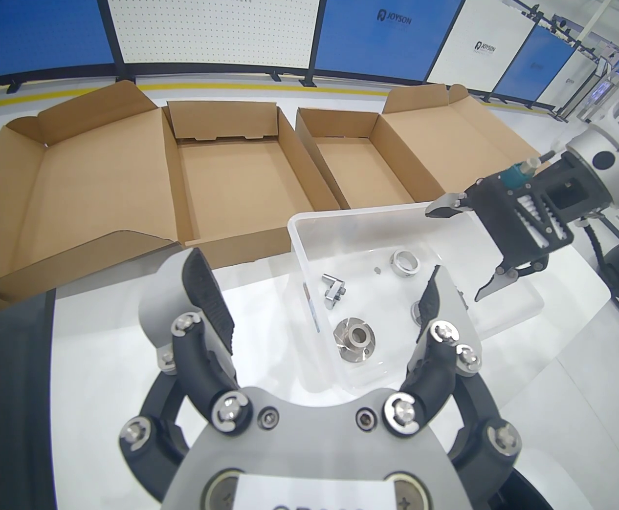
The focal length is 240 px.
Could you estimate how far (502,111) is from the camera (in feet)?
8.645

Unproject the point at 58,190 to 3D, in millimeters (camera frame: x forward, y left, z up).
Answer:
(310, 361, 92)

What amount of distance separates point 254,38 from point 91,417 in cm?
218.1

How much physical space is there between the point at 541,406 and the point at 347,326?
1.057 ft

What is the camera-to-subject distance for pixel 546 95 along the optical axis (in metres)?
2.842

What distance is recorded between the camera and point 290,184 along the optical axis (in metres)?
0.449

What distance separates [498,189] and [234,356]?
0.303m

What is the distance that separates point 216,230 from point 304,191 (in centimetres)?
17.7

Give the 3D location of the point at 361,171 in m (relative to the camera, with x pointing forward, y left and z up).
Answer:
(0.521, -0.115, 0.186)

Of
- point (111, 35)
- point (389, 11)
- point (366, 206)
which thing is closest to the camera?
point (366, 206)

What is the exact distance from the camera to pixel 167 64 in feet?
5.068

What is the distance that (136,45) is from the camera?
1389 mm

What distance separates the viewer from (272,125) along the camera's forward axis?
19.47 inches

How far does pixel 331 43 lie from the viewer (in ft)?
5.628

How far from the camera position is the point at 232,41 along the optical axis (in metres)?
1.555

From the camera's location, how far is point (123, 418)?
22.4 cm

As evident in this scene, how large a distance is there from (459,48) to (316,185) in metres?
2.744

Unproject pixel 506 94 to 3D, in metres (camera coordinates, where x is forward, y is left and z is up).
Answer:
(2.635, -2.387, 1.953)

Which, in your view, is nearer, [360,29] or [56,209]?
[56,209]

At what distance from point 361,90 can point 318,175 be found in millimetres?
2193

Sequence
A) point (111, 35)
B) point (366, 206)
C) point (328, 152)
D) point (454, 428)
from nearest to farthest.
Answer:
point (454, 428)
point (366, 206)
point (328, 152)
point (111, 35)

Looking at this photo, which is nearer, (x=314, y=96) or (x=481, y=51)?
(x=314, y=96)

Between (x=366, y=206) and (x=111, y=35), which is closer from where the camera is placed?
(x=366, y=206)
